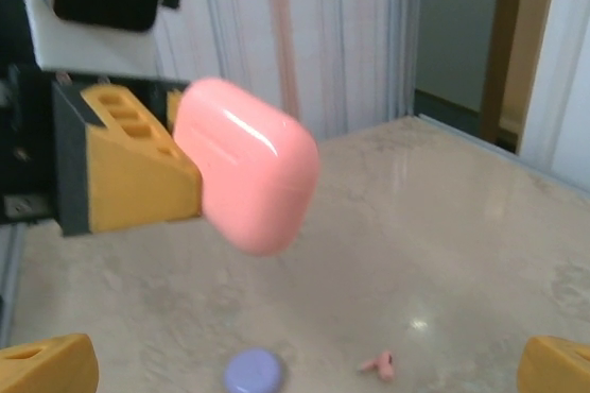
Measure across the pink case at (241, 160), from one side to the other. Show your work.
Actual size: about 4.0 cm
Opposite edges: (209, 219), (272, 106)
Apparent size = sqrt((272 - 209)^2 + (219 - 106)^2) = 129 px
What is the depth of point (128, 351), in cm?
40.9
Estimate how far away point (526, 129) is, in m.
0.733
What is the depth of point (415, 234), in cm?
52.5
